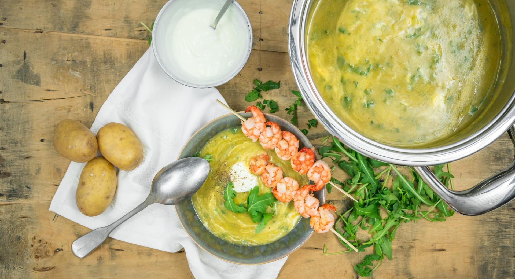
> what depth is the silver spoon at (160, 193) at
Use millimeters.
512 mm
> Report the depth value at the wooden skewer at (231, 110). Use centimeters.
50.6 cm
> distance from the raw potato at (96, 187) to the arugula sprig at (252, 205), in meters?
0.187 m
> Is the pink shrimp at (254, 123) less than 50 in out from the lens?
yes
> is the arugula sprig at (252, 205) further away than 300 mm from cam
yes
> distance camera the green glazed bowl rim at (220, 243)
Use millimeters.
525 mm
